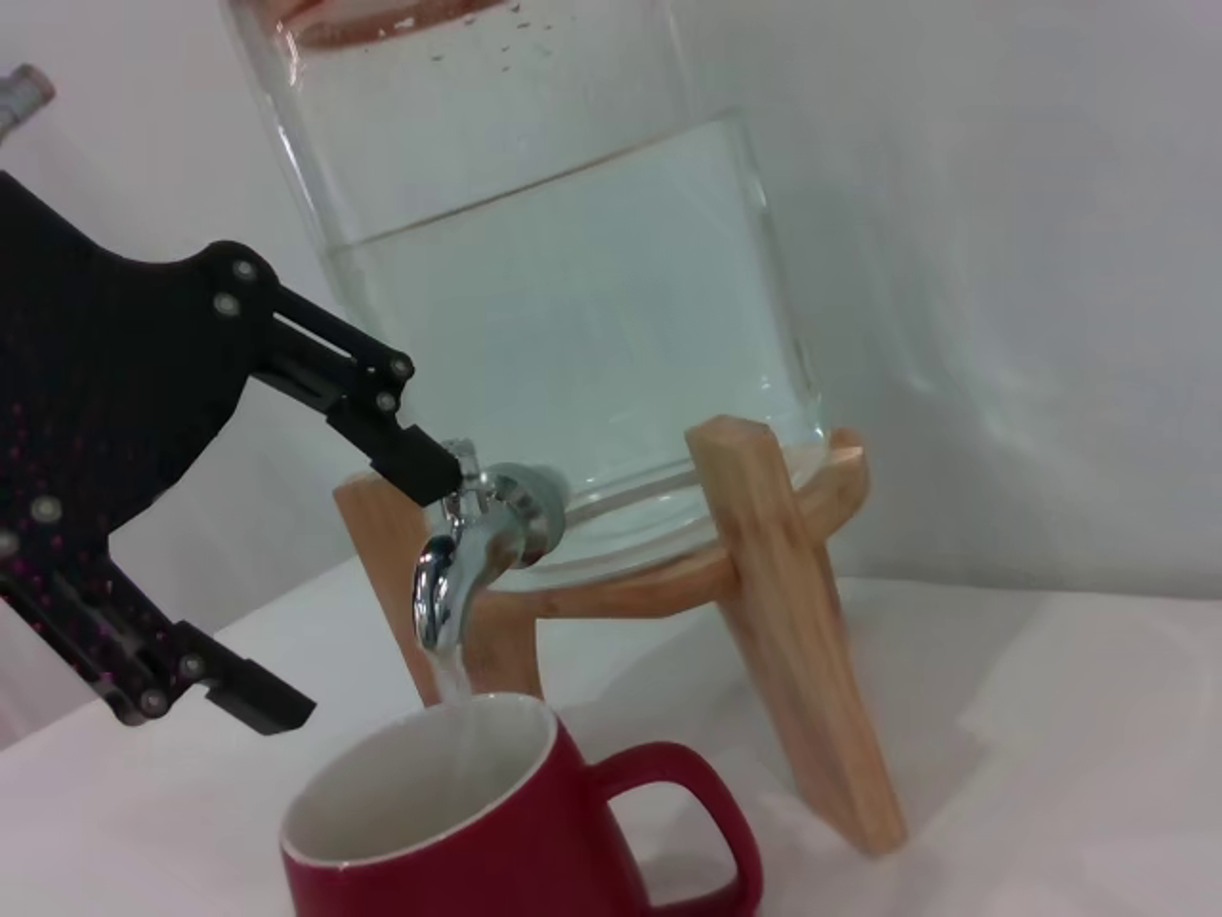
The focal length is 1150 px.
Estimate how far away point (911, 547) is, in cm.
53.5
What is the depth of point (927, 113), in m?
0.442
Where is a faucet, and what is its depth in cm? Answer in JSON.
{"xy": [503, 520], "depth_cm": 34.7}
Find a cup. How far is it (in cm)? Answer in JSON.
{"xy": [524, 830], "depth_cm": 29.2}
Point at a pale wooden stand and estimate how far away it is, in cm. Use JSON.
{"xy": [770, 581], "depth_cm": 34.0}
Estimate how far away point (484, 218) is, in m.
0.349
